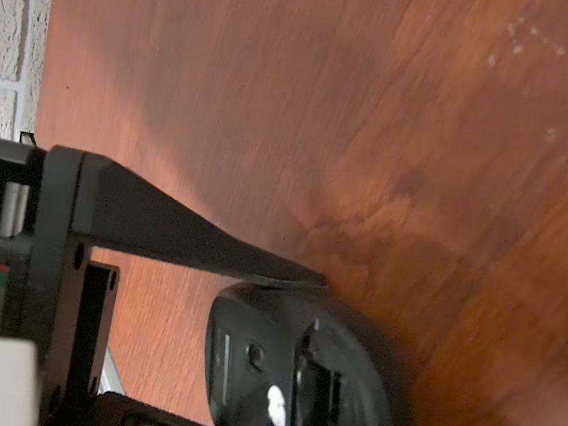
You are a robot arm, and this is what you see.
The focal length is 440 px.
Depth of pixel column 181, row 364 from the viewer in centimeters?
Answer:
about 22.5 centimeters
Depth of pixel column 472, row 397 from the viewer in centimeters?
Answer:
about 11.1 centimeters
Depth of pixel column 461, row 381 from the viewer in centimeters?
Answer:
about 11.3 centimeters
